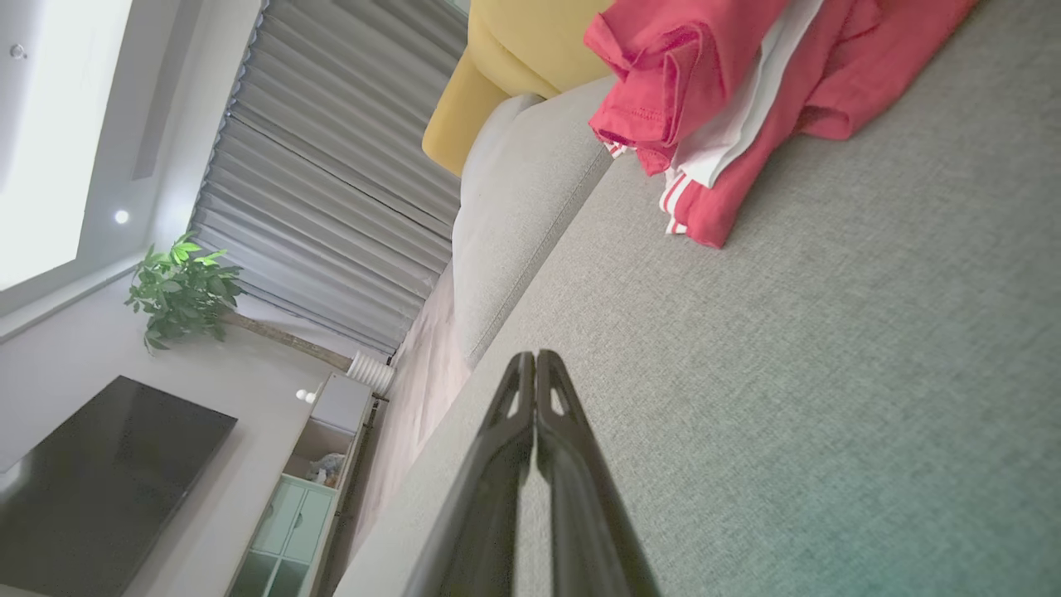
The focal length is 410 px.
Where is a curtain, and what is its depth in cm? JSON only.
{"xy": [332, 167], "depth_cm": 334.2}
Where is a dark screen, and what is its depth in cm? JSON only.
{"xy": [100, 472], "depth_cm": 191.8}
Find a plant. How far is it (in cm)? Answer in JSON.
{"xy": [182, 290], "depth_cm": 277.4}
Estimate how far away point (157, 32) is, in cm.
244.6
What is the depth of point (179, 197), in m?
3.26
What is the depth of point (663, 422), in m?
0.18
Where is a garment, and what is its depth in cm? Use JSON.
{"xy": [730, 91], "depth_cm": 16.4}
